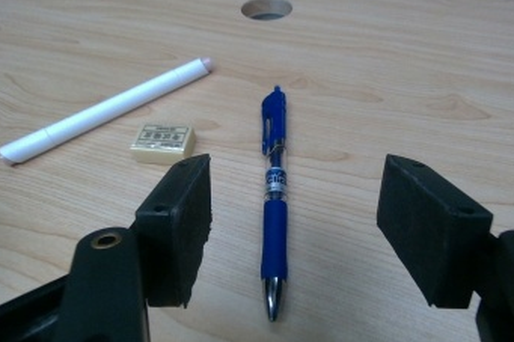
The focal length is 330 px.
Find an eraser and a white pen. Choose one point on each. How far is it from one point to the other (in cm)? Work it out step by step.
Eraser: at (163, 145), depth ~ 18.5 cm
White pen: at (15, 152), depth ~ 19.0 cm
Difference in the image plane ~ 8.8 cm
Depth difference = 19.0 - 18.5 = 0.5 cm
Distance = sqrt(difference in the image plane**2 + depth difference**2) = sqrt(8.8**2 + 0.5**2) = 8.8 cm
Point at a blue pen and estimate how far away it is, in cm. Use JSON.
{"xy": [273, 104], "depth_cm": 20.8}
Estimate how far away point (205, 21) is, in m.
0.302
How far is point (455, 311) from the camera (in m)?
0.135
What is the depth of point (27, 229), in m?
0.168
